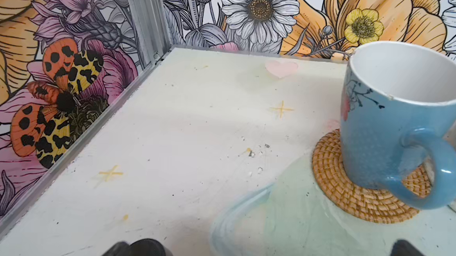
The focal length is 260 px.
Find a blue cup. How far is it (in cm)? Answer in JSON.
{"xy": [396, 125], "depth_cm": 17.4}
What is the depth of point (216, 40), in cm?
48.9
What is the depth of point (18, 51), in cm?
27.1
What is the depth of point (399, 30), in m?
0.415
